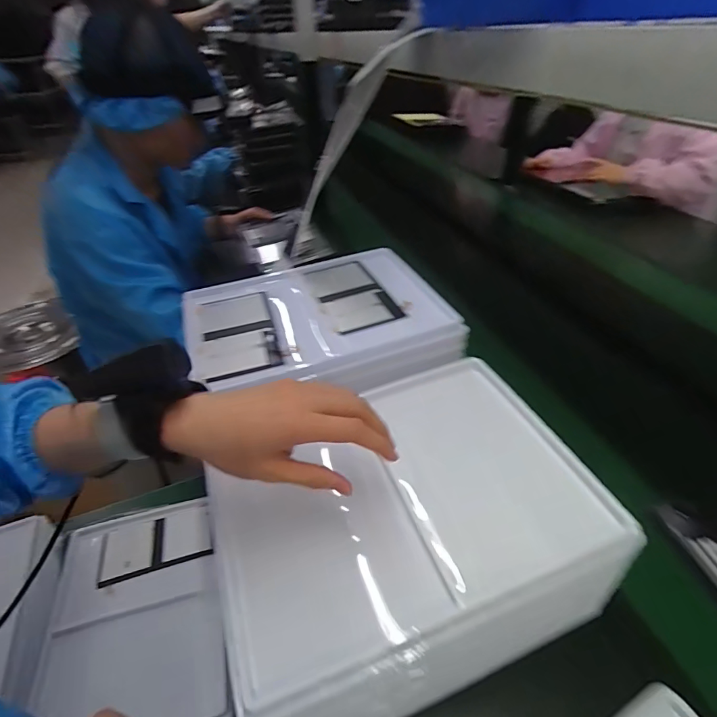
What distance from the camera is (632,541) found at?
33.9cm

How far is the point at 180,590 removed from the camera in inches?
24.37

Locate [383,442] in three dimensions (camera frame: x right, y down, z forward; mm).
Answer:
(19, 66, 339)

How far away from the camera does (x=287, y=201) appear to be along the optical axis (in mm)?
1104

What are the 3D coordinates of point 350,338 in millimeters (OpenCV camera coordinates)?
(-10, -24, 523)

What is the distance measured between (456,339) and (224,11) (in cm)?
235.7

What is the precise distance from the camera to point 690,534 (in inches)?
18.85

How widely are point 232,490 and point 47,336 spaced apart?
112.3 cm

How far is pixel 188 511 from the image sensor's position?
0.723m

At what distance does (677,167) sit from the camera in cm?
126.5

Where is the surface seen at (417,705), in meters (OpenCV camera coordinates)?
(0.052, 0.303, 0.376)

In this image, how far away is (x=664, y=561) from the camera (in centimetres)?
47.9

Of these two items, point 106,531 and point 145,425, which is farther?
point 106,531

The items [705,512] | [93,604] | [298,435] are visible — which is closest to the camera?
[298,435]

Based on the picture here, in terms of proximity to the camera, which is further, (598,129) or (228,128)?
(598,129)

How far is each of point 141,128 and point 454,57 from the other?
0.479 m

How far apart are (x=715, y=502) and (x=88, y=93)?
1007 millimetres

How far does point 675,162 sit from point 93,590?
1.731 metres

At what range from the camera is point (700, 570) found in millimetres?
454

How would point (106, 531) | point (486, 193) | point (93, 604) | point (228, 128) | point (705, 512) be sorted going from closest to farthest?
1. point (705, 512)
2. point (93, 604)
3. point (106, 531)
4. point (228, 128)
5. point (486, 193)

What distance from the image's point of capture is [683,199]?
4.205 ft

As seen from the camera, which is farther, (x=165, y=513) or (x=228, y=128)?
(x=228, y=128)

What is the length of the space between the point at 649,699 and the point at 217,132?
1.535m
